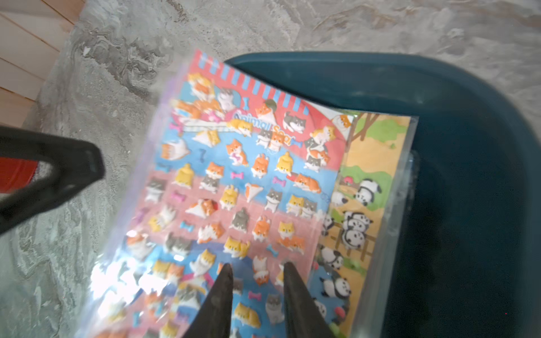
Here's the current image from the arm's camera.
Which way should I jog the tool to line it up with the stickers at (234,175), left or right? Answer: left
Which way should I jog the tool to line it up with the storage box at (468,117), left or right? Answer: right
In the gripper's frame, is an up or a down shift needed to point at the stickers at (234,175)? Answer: up
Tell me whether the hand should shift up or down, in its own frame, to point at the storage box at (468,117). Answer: up
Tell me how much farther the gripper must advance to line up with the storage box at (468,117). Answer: approximately 1.9 cm
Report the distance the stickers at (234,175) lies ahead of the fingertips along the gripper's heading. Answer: approximately 2.9 cm
